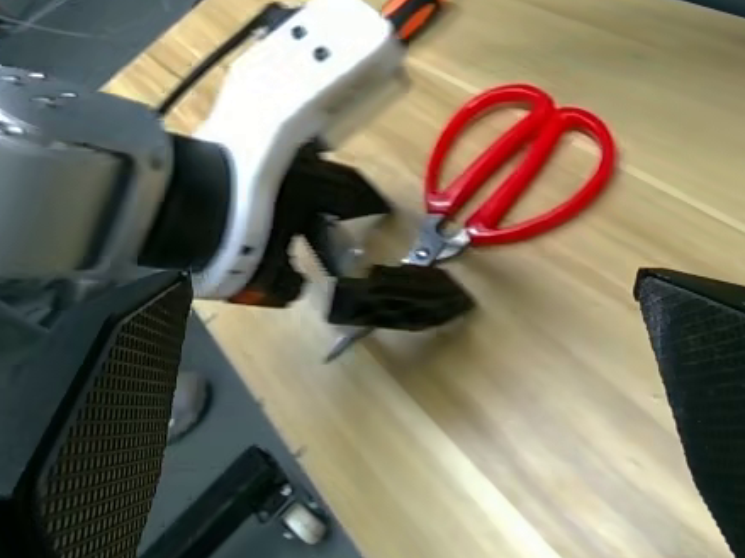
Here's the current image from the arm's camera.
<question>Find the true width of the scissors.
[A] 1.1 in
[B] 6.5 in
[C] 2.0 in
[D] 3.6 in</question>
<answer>[D] 3.6 in</answer>
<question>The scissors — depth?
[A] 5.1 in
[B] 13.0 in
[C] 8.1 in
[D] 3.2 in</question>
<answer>[B] 13.0 in</answer>
